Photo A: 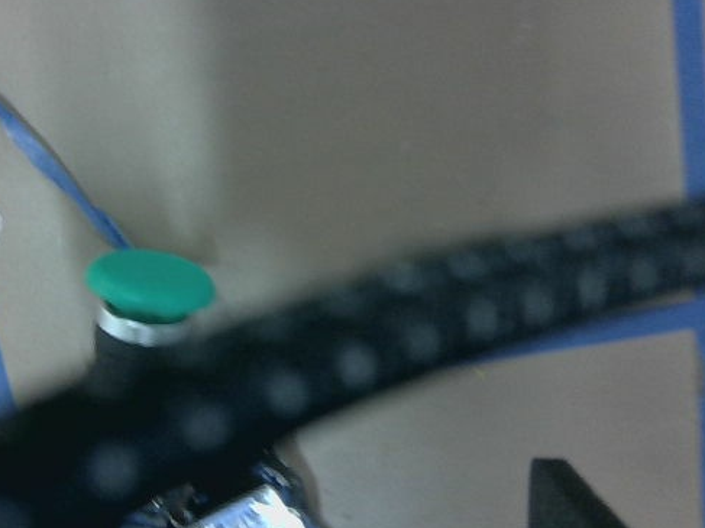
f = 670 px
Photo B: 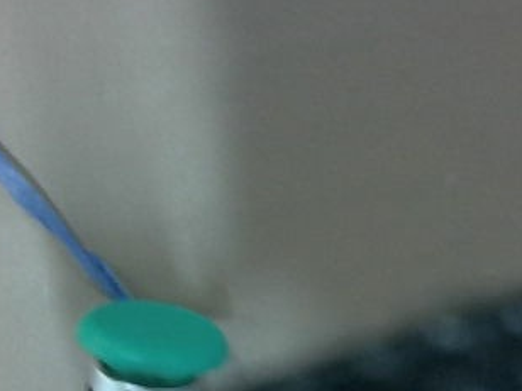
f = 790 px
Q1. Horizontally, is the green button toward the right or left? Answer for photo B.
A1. left

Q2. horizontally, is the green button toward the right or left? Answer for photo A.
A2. left

